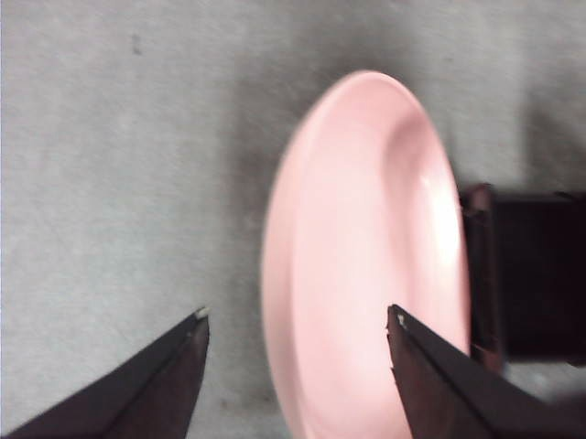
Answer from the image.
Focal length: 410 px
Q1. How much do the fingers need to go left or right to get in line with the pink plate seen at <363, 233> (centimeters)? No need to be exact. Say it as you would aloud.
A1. Right: four centimetres.

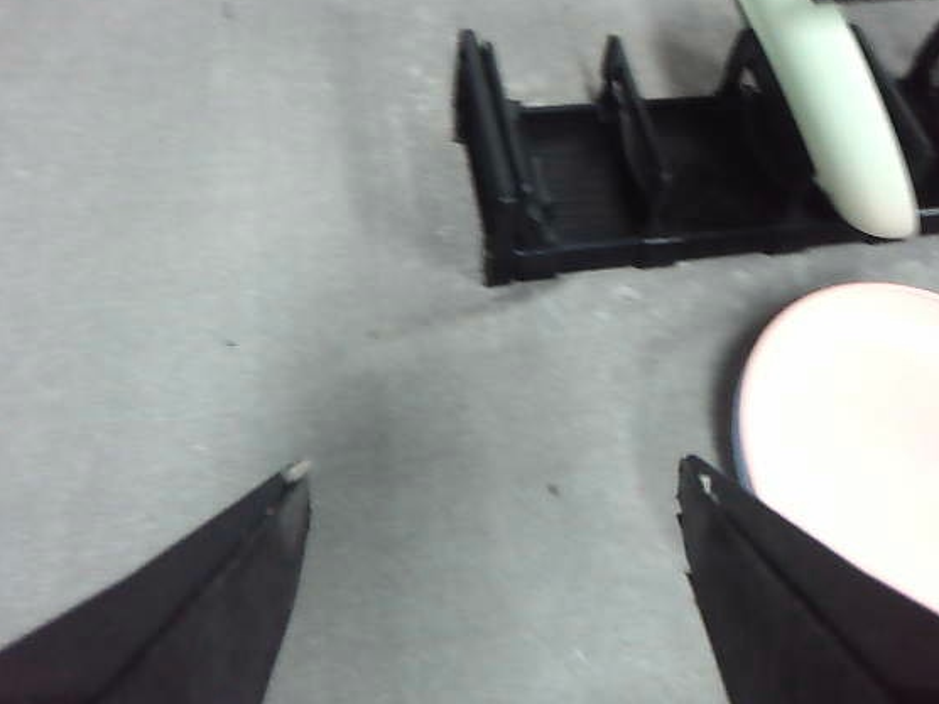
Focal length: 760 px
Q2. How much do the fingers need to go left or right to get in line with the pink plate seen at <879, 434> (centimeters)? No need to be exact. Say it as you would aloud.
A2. Right: twenty centimetres.

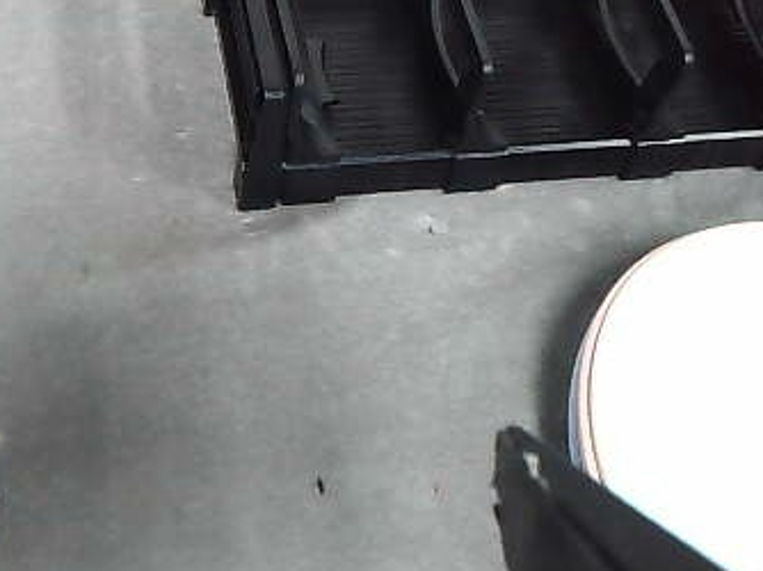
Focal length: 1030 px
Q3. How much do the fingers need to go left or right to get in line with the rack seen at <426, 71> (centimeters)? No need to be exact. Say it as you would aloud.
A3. Right: eight centimetres.

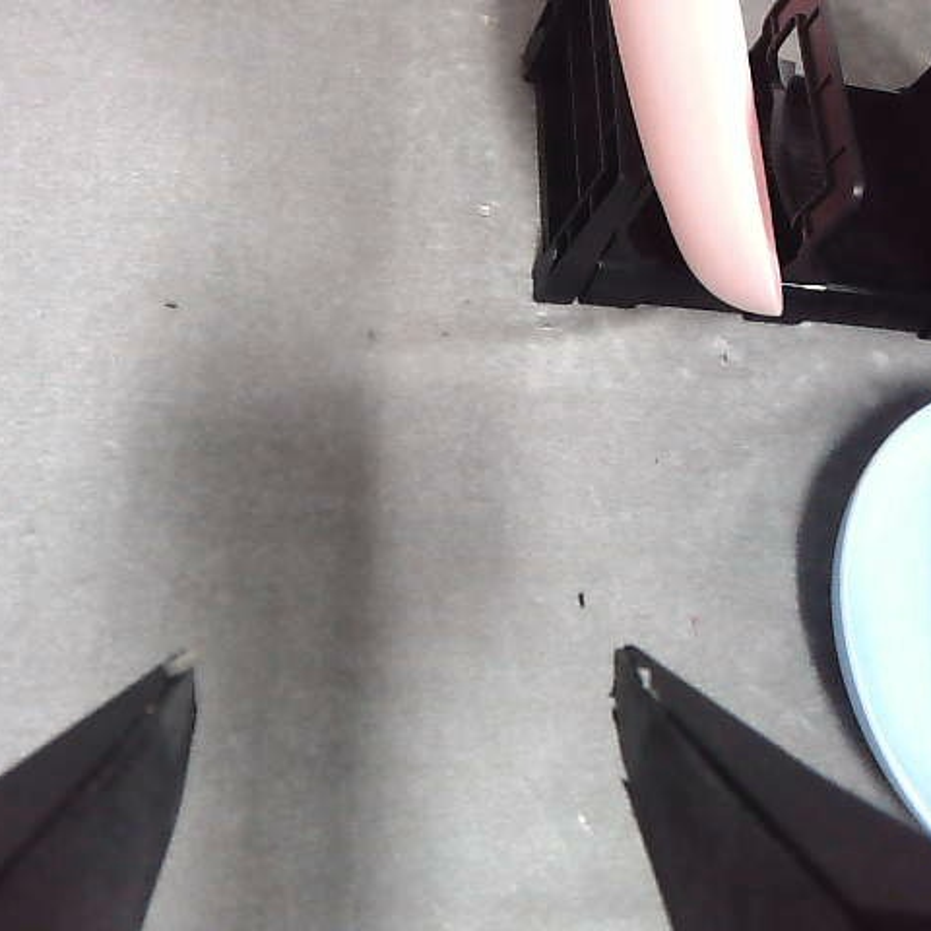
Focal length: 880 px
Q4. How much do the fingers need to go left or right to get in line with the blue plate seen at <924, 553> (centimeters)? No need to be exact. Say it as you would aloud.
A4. Right: twenty centimetres.

